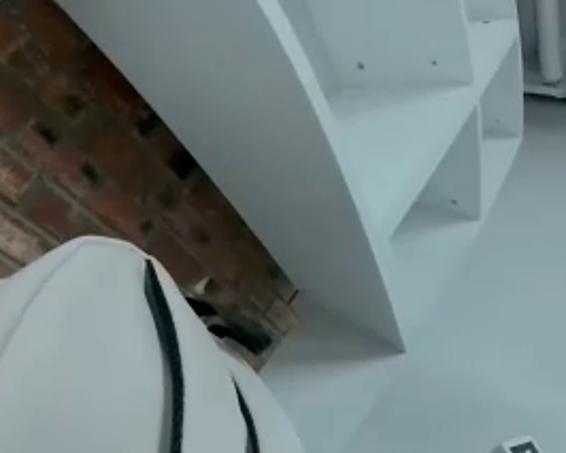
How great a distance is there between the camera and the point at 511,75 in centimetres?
64.4

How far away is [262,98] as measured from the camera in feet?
0.876

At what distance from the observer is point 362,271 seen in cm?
39.4

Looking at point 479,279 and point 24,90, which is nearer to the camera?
point 24,90

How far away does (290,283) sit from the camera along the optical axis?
0.721 meters

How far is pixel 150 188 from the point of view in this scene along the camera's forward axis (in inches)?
18.43

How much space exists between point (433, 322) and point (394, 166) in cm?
33.3

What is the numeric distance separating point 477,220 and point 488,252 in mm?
204

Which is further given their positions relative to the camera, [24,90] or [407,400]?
[407,400]

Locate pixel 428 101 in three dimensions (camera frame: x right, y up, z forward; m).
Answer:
(0.207, 0.190, 0.465)

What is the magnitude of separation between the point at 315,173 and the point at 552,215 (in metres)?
0.951

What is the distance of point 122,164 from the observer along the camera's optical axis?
0.434 m

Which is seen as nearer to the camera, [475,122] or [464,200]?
[475,122]

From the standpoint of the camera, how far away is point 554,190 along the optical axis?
91.8 centimetres

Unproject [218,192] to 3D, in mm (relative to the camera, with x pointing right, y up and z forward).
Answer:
(-107, 59, 551)

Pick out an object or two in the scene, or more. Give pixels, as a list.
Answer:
- backpack (30, 409)

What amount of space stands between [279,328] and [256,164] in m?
0.468

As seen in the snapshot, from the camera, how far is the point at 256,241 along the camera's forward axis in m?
0.629
